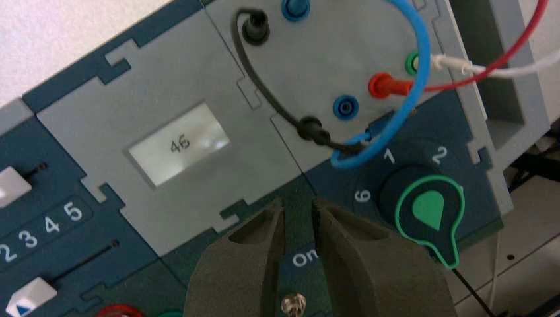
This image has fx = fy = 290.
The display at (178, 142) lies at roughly 15.3 centimetres from the camera.
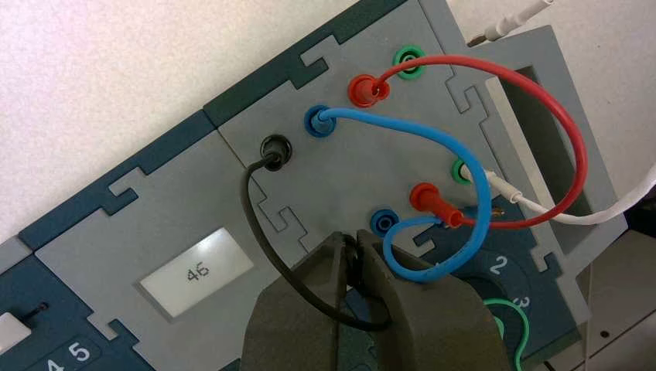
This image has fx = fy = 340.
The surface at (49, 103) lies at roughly 21.2 centimetres from the camera.
